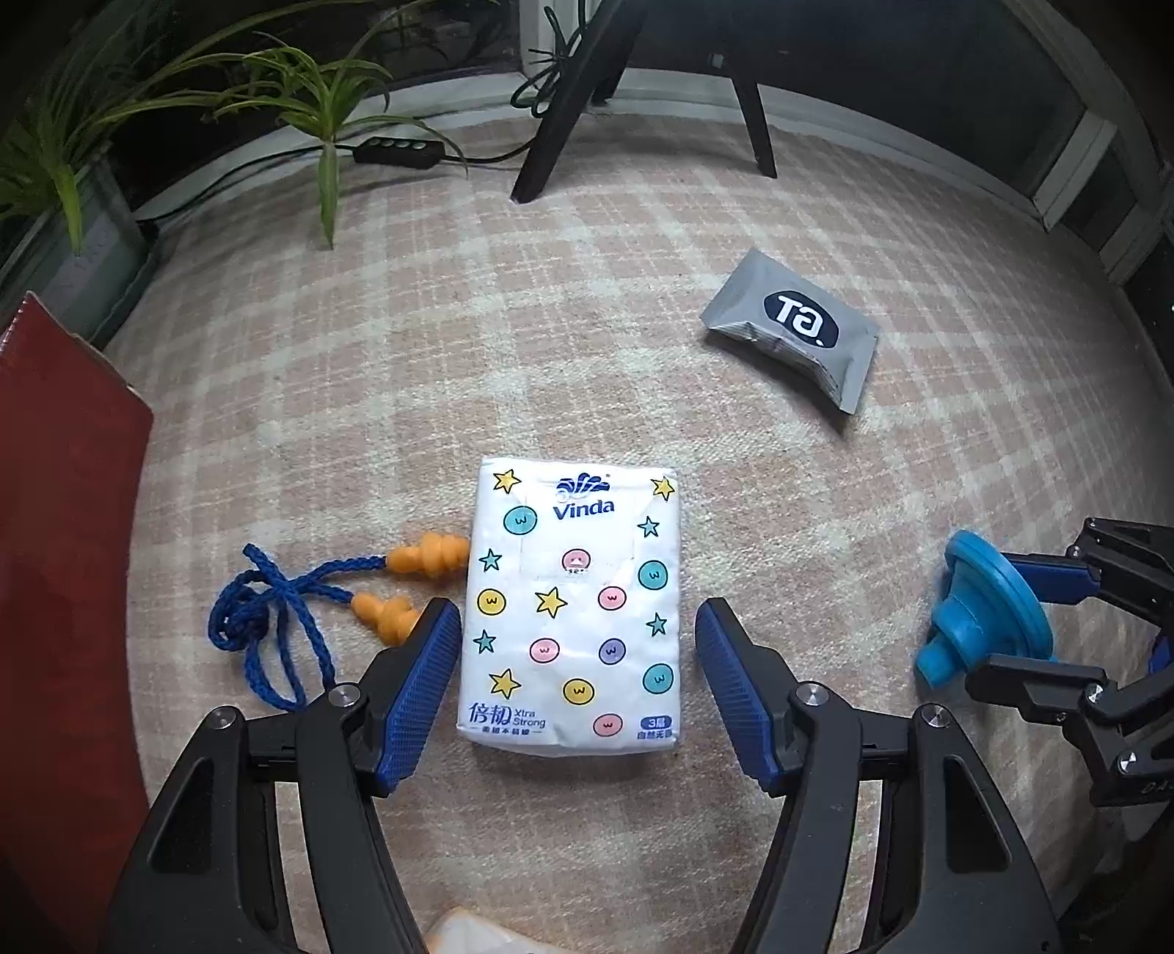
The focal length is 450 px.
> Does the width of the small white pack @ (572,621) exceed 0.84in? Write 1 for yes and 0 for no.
1
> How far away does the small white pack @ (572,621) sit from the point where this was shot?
about 10.1cm
